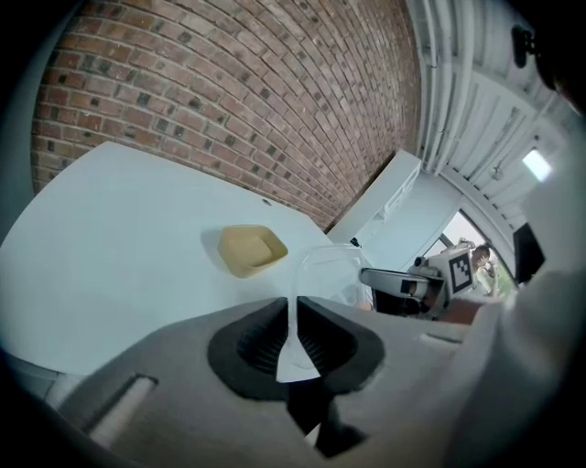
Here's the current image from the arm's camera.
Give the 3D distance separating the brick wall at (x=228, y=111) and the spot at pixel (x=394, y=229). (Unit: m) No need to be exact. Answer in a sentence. The Euclidean distance from the brick wall at (x=228, y=111) to the spot at pixel (x=394, y=229) measures 2.31 meters.
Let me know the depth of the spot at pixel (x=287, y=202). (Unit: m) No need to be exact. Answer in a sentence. The spot at pixel (x=287, y=202) sits 0.93 meters from the camera.
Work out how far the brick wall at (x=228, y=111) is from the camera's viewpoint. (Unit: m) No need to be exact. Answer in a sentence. The depth of the brick wall at (x=228, y=111) is 0.39 meters.
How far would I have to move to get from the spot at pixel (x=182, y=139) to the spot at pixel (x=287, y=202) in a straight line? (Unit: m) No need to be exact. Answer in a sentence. The actual distance between the spot at pixel (x=182, y=139) and the spot at pixel (x=287, y=202) is close to 0.69 meters.
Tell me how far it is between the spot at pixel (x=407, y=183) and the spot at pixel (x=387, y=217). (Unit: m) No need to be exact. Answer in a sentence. Going straight from the spot at pixel (x=407, y=183) to the spot at pixel (x=387, y=217) covers 0.76 meters.
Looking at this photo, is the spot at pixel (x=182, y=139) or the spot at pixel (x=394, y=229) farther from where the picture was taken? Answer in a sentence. Measured from the camera, the farther of the spot at pixel (x=182, y=139) and the spot at pixel (x=394, y=229) is the spot at pixel (x=394, y=229).
